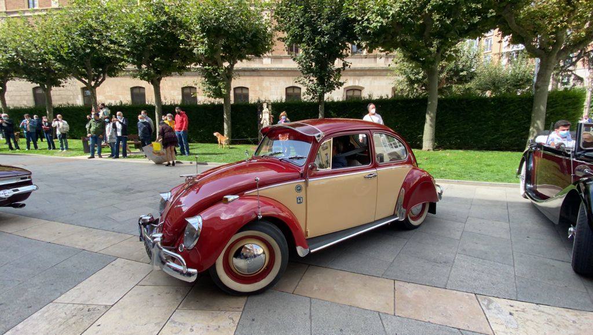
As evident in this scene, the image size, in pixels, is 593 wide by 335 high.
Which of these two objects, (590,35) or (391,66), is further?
(391,66)

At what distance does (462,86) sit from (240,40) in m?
16.4

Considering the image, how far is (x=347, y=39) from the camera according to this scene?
42.9ft

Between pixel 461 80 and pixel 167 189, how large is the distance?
21972 millimetres

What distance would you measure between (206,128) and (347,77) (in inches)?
487

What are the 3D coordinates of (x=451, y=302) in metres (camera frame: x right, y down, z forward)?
(1.43, 1.25, 2.72)

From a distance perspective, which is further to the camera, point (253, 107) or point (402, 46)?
point (253, 107)

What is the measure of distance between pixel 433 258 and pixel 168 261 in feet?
9.77

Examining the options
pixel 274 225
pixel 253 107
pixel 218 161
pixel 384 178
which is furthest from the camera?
pixel 253 107

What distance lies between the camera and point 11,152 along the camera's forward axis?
1401 cm

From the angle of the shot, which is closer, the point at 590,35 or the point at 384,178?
the point at 384,178

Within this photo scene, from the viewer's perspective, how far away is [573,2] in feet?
33.5

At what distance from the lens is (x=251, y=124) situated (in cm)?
1797

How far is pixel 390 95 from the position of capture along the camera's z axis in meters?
24.1

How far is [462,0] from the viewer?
30.8 ft

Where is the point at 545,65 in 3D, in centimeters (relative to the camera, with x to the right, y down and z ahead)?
(999, -411, 1183)

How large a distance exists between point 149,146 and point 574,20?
51.6 ft

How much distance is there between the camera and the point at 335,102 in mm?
16312

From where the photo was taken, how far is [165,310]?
2.59 meters

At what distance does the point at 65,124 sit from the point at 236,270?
15654 millimetres

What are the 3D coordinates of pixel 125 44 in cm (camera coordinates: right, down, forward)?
(-789, -569, 1362)

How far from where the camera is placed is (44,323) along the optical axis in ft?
7.93

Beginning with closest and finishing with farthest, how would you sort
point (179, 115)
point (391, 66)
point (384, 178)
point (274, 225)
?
point (274, 225) < point (384, 178) < point (179, 115) < point (391, 66)
